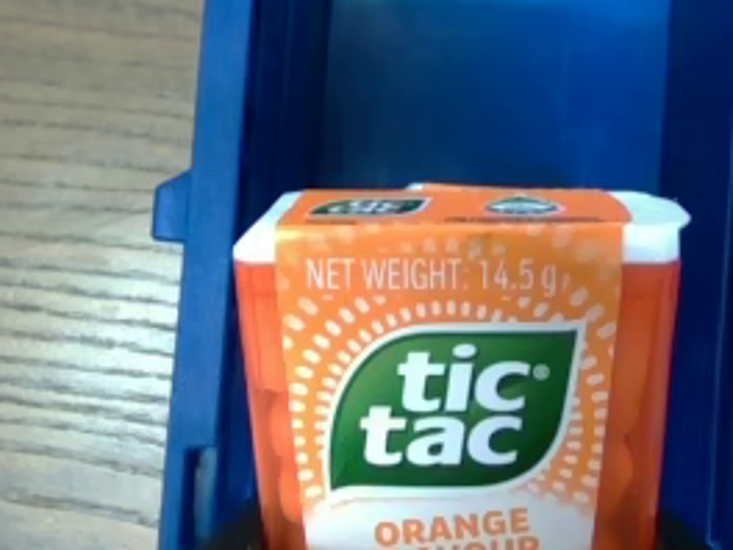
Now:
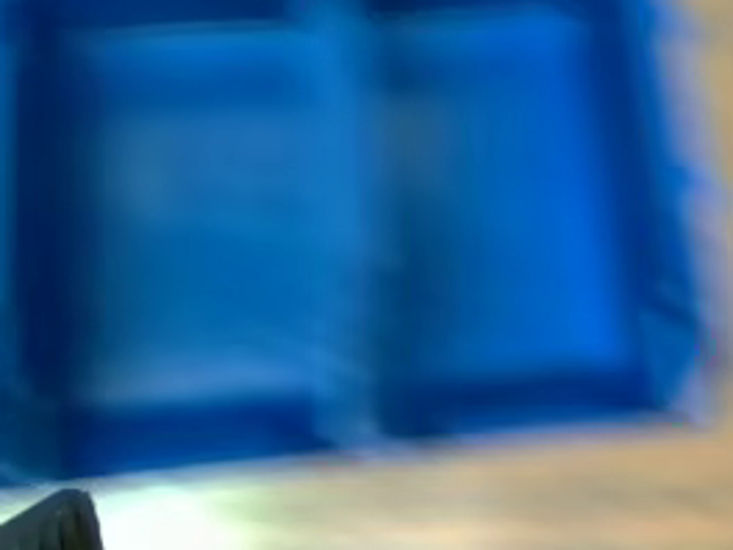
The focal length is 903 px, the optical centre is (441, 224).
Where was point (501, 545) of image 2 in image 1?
out of view
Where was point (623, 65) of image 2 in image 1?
out of view
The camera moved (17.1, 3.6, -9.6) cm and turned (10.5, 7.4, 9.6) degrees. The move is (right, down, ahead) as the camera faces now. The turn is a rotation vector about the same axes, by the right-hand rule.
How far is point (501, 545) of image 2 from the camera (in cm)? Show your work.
Match in image 1: out of view, so can't triangulate
Estimated depth ≈ 30.5 cm
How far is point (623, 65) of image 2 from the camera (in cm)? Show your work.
Match in image 1: out of view, so can't triangulate
Estimated depth ≈ 29.3 cm
